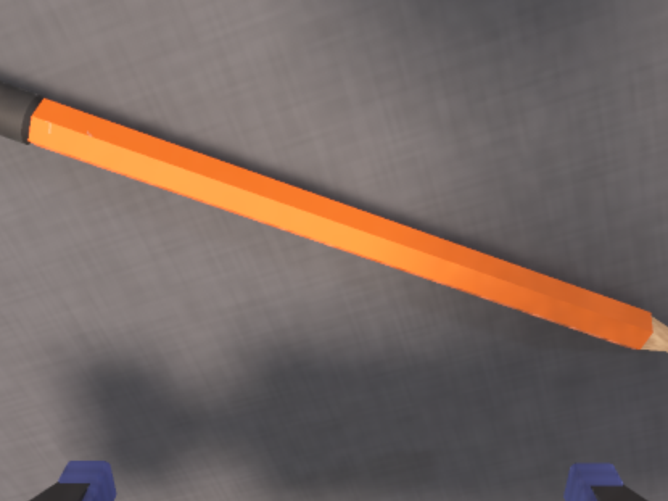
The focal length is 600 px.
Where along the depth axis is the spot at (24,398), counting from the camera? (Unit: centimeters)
12.2
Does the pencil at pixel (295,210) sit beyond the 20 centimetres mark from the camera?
Nope
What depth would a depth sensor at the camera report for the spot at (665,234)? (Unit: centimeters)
10.3
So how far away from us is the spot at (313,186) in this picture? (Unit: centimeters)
10.1
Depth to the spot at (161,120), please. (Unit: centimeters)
9.6
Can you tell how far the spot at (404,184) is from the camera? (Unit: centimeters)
10.0
